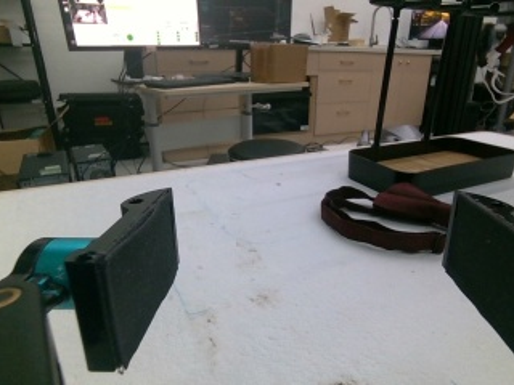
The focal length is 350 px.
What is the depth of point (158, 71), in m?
2.314
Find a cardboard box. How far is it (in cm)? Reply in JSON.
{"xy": [280, 60], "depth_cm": 161.6}
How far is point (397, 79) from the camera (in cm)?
302.5
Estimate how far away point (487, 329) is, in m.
0.185
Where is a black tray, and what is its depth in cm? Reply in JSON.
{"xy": [490, 166], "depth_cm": 39.3}
